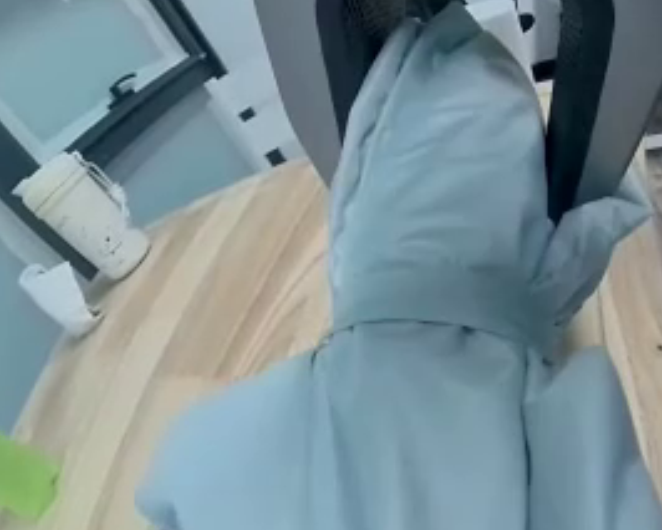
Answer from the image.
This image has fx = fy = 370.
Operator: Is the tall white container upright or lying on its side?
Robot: Upright
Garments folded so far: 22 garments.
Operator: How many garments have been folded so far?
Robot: 22 garments
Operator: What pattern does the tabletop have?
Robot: Striped wood grain
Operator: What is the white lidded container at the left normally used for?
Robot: It is normally used for holding and pouring drinks.
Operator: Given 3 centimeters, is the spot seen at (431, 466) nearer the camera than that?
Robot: No.
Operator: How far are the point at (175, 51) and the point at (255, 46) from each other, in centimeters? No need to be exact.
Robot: 29 centimeters.
